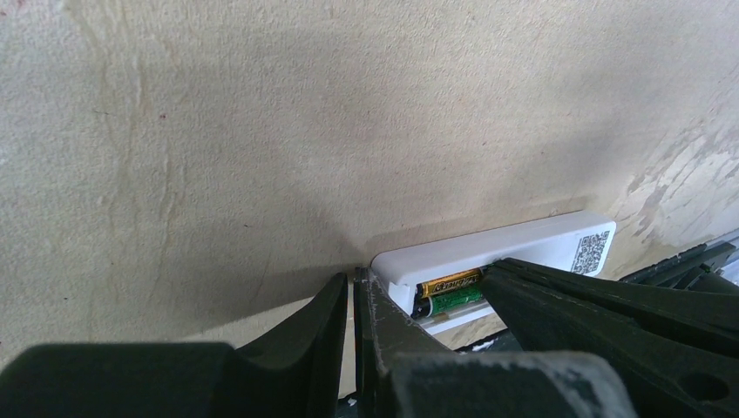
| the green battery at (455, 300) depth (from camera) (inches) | 6.4 |
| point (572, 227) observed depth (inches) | 7.7 |
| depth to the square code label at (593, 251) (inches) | 8.2 |
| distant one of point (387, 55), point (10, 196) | point (387, 55) |
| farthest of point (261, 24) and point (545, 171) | point (545, 171) |
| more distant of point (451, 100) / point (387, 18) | point (451, 100) |
